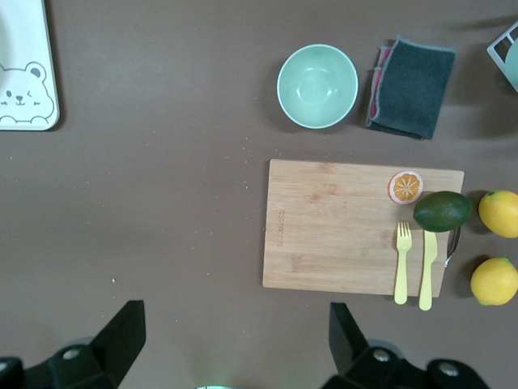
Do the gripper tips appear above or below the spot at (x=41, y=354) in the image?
Above

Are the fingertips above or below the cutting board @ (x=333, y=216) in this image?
Below

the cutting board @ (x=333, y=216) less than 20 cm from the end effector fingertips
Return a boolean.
False

